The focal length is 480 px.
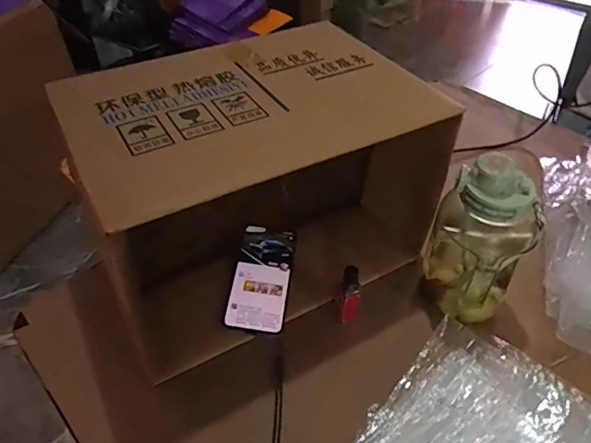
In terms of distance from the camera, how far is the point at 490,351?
1.733ft

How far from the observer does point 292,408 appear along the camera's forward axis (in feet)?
1.76

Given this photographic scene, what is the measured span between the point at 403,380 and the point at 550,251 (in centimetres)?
33.8

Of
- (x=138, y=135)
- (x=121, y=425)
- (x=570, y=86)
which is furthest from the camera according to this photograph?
(x=570, y=86)

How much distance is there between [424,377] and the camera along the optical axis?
511 mm

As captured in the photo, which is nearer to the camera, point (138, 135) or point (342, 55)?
point (138, 135)

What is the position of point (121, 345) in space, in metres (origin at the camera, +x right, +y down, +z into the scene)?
(-0.195, 0.139, 0.536)

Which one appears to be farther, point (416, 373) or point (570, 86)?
point (570, 86)

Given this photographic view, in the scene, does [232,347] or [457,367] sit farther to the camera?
[232,347]

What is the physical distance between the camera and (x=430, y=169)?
607mm

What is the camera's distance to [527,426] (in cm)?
48.2

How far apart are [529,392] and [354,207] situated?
12.55 inches

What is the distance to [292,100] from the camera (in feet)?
1.72

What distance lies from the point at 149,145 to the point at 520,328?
1.597ft

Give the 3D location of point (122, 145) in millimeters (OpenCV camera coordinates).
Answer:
(-161, -71, 444)

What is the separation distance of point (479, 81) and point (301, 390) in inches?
93.81

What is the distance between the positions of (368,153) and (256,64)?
7.50 inches

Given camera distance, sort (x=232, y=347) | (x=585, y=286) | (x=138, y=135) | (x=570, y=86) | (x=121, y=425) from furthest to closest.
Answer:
1. (x=570, y=86)
2. (x=585, y=286)
3. (x=232, y=347)
4. (x=121, y=425)
5. (x=138, y=135)

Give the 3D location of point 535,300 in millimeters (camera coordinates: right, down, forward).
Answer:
(301, 99, 598)

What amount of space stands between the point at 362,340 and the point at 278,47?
15.27 inches

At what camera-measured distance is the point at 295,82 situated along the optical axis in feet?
1.81

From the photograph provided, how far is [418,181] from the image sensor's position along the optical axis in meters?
0.62

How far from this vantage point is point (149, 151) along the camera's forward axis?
1.485 feet
